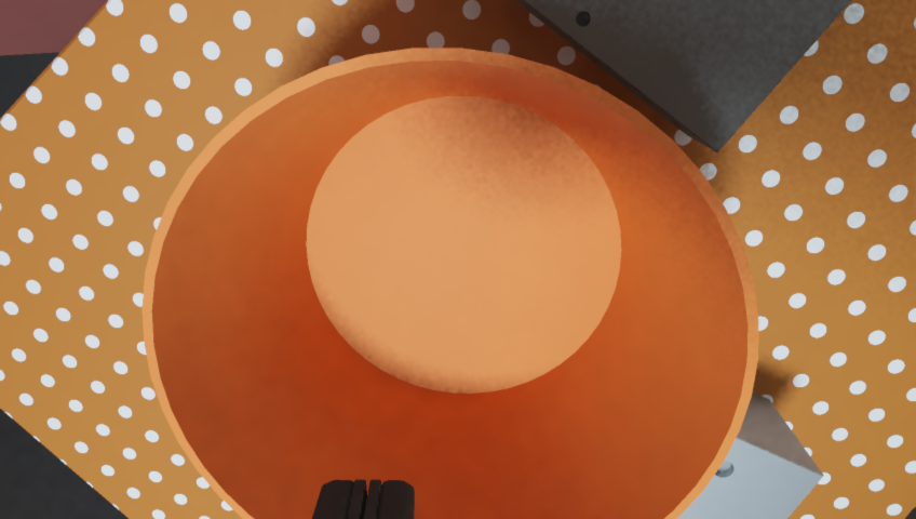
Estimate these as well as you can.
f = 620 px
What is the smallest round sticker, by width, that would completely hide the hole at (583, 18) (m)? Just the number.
0.006

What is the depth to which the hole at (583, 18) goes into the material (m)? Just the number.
0.005

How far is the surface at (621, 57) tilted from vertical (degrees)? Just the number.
90

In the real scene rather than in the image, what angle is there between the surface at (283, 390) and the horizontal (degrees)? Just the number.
79

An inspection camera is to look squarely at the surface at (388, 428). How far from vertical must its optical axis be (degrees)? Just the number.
78

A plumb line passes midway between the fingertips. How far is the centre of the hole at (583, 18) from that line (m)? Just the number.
0.106

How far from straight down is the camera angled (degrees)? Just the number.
21

